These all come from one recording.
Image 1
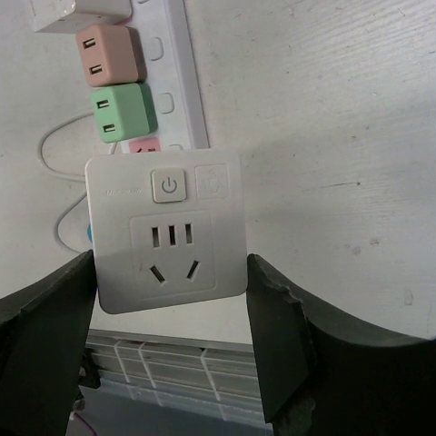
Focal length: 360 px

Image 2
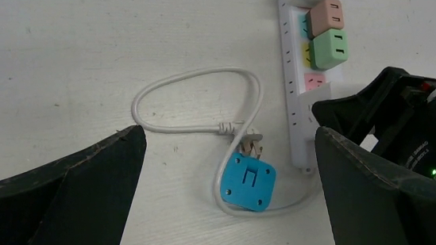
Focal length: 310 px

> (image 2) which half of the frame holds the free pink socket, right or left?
right
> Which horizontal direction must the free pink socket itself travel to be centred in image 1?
right
